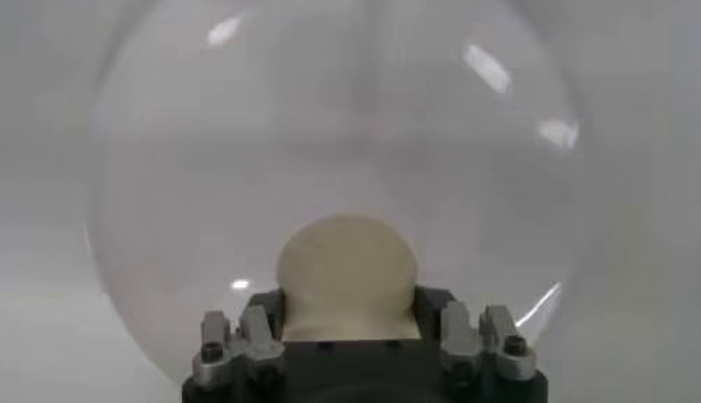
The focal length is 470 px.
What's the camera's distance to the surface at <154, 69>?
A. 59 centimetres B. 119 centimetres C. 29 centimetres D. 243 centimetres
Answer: C
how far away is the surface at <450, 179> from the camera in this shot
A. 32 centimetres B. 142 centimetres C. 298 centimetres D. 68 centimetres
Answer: A
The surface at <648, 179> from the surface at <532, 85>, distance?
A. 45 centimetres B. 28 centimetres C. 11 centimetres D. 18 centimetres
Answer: C
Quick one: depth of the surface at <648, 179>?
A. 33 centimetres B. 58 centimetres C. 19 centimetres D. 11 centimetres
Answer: A
